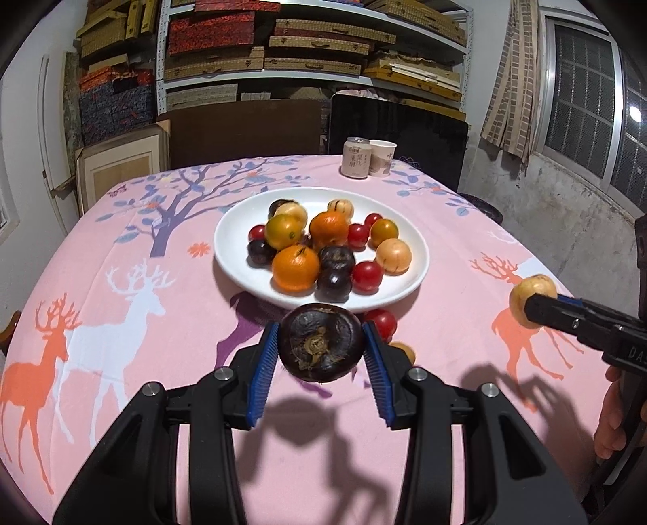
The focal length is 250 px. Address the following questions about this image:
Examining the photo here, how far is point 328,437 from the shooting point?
0.480 feet

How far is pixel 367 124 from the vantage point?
3.870ft

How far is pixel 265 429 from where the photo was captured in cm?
14.8

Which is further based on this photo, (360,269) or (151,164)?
(151,164)

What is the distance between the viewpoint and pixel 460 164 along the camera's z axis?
4.805ft

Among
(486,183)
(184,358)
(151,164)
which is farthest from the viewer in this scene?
(486,183)

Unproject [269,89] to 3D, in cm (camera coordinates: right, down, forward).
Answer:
(-27.3, -97.2, 109.6)

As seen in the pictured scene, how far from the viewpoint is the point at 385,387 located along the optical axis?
0.07 metres

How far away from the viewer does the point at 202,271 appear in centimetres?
26.5

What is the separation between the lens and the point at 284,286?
0.761ft

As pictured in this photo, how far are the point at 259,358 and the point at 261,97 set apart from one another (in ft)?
4.62

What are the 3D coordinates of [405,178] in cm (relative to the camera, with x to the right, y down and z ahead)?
(21.6, -22.1, 57.5)

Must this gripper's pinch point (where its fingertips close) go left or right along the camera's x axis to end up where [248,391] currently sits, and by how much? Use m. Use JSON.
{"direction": "left", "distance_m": 0.023}

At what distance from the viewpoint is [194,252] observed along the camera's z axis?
0.29 metres

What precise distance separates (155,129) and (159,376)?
1313mm

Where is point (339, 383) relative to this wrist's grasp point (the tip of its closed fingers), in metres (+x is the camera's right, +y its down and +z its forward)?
(0.016, 0.059, 0.052)

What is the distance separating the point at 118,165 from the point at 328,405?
4.820 feet

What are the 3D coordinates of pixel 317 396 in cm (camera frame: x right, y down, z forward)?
(-0.2, 10.0, 17.2)

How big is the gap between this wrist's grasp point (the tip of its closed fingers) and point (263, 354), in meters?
0.04

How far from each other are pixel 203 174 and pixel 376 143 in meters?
0.42

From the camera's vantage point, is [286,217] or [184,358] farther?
[286,217]

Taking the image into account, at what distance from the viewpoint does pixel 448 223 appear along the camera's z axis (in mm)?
411

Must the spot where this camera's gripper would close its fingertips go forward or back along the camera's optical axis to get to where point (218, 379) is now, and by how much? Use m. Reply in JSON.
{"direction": "back", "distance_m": 0.057}

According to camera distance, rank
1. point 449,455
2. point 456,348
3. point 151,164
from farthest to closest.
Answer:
point 151,164, point 456,348, point 449,455

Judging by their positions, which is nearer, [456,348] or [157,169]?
[456,348]

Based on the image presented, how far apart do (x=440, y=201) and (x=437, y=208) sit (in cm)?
4.2

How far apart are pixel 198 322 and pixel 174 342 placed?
0.104 feet
